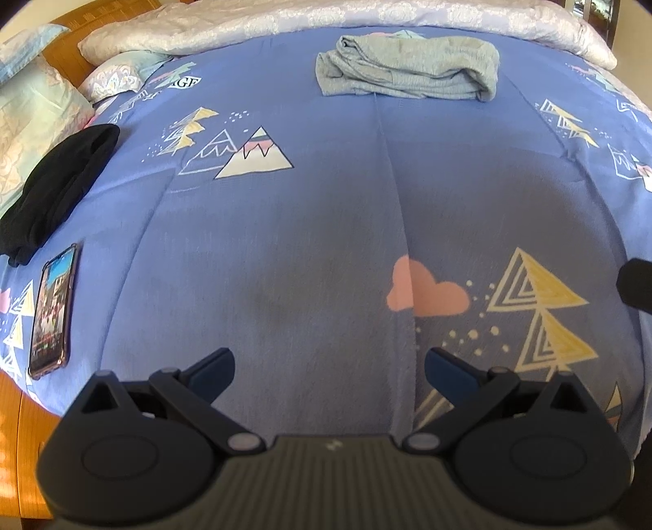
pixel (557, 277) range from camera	18.8 centimetres
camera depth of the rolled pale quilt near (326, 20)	57.3 centimetres
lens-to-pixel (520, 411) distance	7.7 centimetres
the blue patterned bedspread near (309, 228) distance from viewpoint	24.0 centimetres
